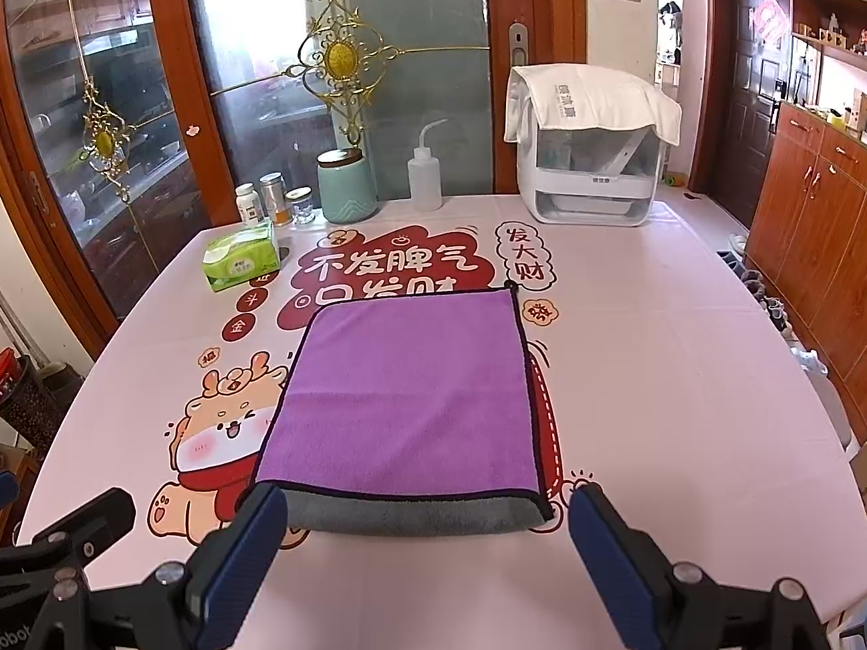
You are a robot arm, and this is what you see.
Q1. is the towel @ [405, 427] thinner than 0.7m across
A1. Yes

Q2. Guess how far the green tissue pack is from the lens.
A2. 0.627m

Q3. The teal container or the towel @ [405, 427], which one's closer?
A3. The towel

